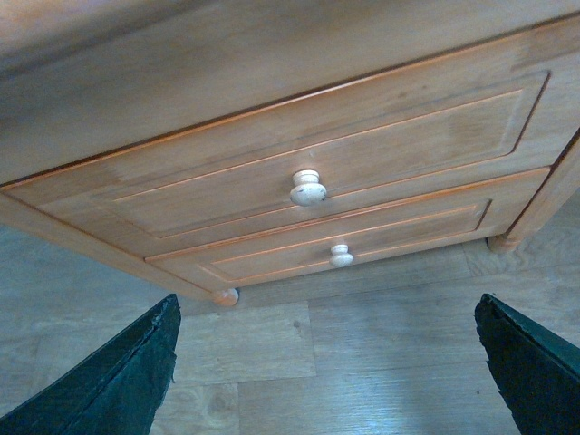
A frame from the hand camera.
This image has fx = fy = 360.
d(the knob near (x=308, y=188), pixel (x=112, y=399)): 180 mm.
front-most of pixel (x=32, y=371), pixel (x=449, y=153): Pixel (x=449, y=153).
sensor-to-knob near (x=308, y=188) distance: 234 mm.
